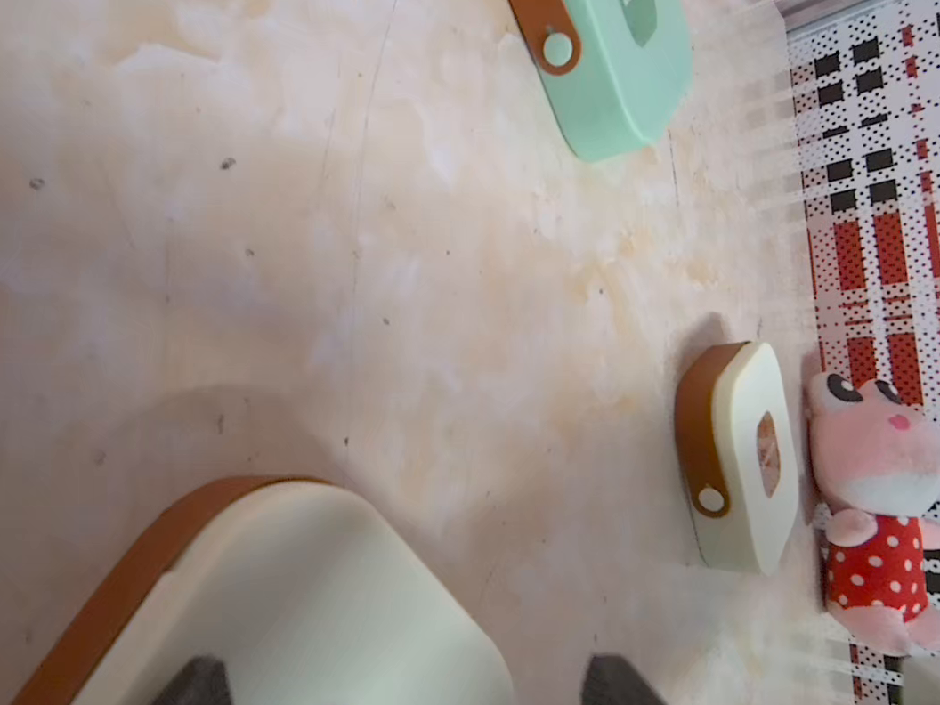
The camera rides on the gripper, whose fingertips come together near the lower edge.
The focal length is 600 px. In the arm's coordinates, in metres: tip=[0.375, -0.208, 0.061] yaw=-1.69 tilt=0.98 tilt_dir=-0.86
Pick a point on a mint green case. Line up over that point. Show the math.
Mint green case: pixel (620, 91)
Where the gripper would land: (314, 659)
Error right in the image ≈ 0.136 m
Error up in the image ≈ 0.167 m
Image right, in the arm's axes = (cos(yaw), sin(yaw)) = (cos(-1.69), sin(-1.69)) = (-0.119, -0.993)
Image up, in the arm's axes = (-sin(yaw), cos(yaw)) = (0.993, -0.119)
Move = error right · image right + error up · image up = 0.136 · (-0.119, -0.993) + 0.167 · (0.993, -0.119) = (0.150, -0.155) m
New position = tip + move = (0.375, -0.208) + (0.150, -0.155) = (0.525, -0.363) m
Length of the move = √(0.150² + (-0.155)²) = 0.216 m
Lined up before the move (within 0.02 m)? 0.216 ≥ 0.02, so no
